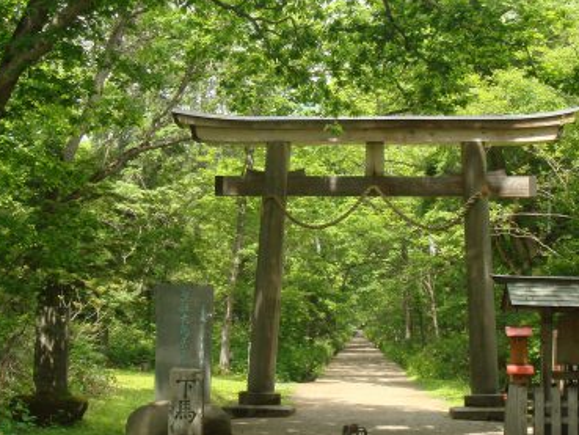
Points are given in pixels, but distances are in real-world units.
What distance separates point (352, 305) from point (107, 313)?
125ft

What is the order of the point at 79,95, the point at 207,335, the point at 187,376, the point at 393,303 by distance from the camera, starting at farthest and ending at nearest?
1. the point at 393,303
2. the point at 207,335
3. the point at 79,95
4. the point at 187,376

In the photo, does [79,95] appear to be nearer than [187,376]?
No

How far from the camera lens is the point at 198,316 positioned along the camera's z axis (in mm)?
14833

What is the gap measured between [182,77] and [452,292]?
15.0 m

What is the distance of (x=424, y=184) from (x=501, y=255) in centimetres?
843

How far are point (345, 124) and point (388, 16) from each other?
371cm

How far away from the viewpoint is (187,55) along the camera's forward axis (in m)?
16.8

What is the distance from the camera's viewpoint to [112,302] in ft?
58.3

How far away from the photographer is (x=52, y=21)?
11538 mm

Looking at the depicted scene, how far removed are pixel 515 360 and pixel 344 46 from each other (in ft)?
16.9

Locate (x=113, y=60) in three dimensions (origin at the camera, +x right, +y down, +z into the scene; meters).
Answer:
(-2.47, -2.21, 12.97)

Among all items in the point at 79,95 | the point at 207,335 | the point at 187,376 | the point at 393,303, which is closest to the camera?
the point at 187,376

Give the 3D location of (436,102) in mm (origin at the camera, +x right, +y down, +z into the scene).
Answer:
(2229, -1732, 13626)

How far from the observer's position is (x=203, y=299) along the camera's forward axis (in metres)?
15.0

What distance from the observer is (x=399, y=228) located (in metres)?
27.1

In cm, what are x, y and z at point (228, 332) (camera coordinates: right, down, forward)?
(-179, 337, 2706)

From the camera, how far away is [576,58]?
16951mm

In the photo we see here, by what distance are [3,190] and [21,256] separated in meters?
1.45

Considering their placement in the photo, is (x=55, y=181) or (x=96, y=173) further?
(x=96, y=173)

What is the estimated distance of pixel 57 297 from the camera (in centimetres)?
1672

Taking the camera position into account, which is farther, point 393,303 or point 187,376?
point 393,303

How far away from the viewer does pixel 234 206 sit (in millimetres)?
25327
